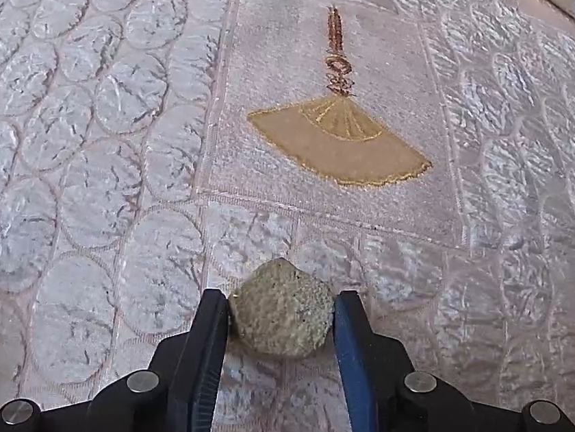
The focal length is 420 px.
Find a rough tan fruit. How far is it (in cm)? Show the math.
Location: (279, 320)
Opposite edges: (247, 277), (318, 348)
Size in pixels = √((318 - 247)² + (348 - 277)²) = 100 px
Actual size ≈ 2.9 cm
Depth = focal length × actual size / size in pixels = 420 × 2.9 / 100 = 12.2 cm
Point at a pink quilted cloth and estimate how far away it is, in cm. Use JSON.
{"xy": [78, 65], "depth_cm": 16.7}
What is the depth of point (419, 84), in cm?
18.9
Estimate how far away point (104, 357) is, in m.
0.12
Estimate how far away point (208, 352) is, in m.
0.09
